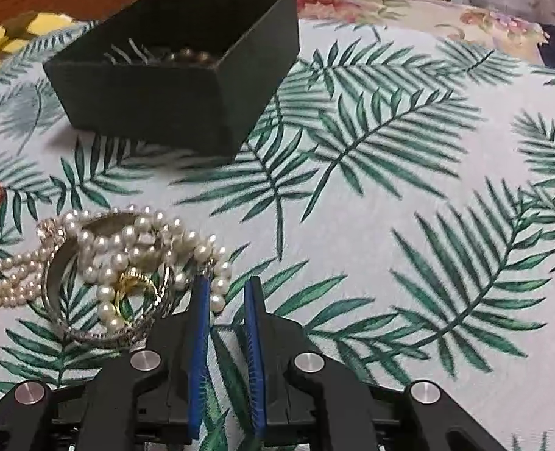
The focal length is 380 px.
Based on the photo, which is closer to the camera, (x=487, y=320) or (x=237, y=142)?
(x=487, y=320)

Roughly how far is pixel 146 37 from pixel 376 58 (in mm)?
184

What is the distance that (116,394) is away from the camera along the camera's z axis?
0.066 m

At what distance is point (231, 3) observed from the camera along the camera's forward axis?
241 millimetres

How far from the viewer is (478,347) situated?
0.127m

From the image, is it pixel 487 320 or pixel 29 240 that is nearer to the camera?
pixel 487 320

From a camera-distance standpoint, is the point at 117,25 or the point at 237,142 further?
the point at 117,25

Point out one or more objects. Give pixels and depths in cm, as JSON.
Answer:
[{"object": "floral quilt", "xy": [404, 7], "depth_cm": 101.9}]

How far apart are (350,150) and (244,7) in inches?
5.51

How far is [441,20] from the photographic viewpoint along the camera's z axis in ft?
3.155

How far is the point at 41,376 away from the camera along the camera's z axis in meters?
0.125

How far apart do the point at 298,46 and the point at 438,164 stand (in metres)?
0.142

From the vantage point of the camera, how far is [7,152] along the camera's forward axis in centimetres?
22.3

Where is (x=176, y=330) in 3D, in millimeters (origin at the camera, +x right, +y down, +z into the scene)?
(-26, 28, 95)

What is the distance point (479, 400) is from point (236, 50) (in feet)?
0.603

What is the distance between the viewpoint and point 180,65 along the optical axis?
15.7 centimetres

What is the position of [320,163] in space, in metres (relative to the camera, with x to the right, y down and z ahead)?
(0.023, -0.032, 0.192)

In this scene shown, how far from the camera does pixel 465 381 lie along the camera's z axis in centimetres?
11.9
